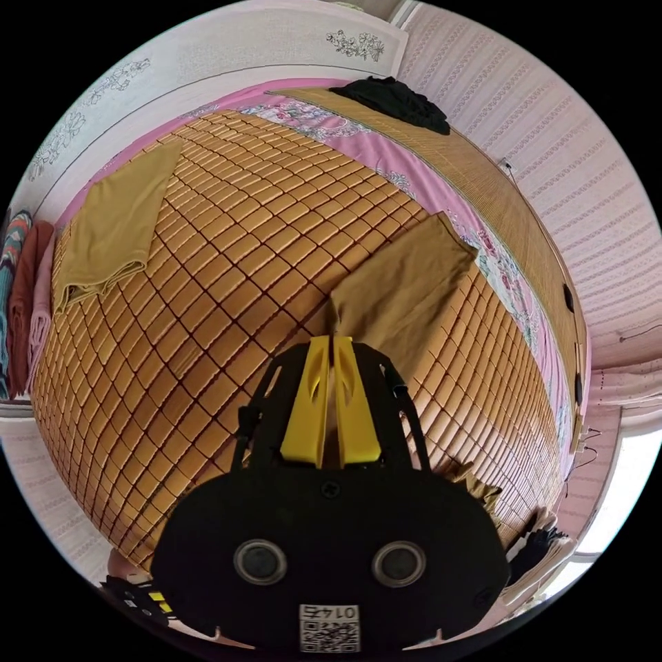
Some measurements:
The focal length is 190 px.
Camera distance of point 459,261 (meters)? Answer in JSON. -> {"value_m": 0.308}
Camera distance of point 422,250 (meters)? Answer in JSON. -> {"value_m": 0.281}
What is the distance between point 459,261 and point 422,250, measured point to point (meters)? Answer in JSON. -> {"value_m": 0.100}
